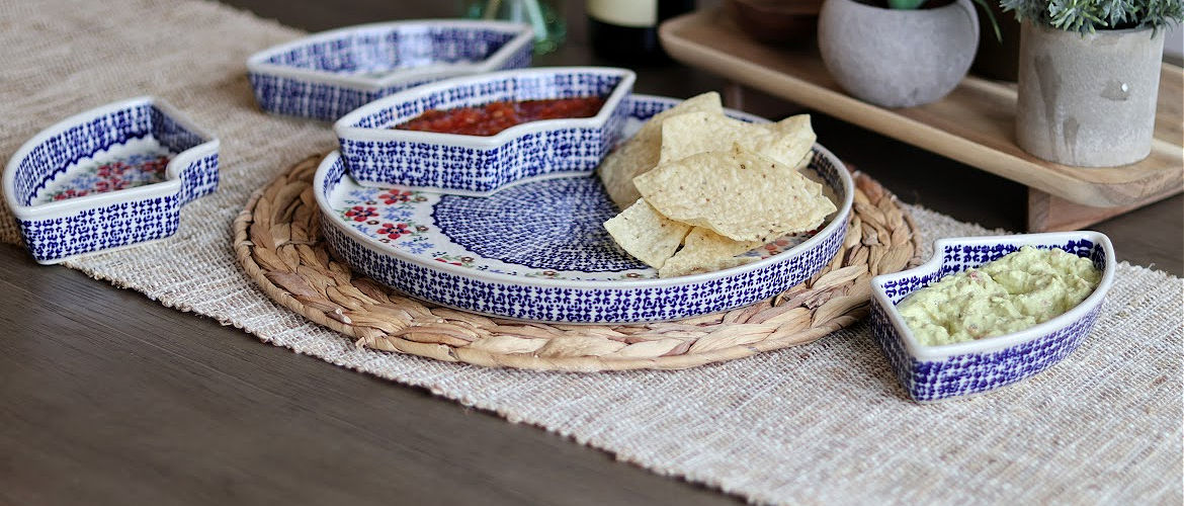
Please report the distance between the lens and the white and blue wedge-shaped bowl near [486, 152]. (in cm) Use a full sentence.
The white and blue wedge-shaped bowl near [486, 152] has a depth from the camera of 103.3 cm.

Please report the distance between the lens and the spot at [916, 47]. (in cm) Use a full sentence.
The spot at [916, 47] has a depth from the camera of 105.8 cm.

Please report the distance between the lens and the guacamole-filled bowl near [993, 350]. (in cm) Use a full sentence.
The guacamole-filled bowl near [993, 350] has a depth from the camera of 85.2 cm.

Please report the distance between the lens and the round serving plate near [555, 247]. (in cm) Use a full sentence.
The round serving plate near [555, 247] has a depth from the camera of 97.8 cm.

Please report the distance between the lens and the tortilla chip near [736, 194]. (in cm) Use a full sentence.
The tortilla chip near [736, 194] has a depth from the camera of 94.1 cm.

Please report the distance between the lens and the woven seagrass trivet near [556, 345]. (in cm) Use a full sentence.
The woven seagrass trivet near [556, 345] has a depth from the camera of 89.2 cm.

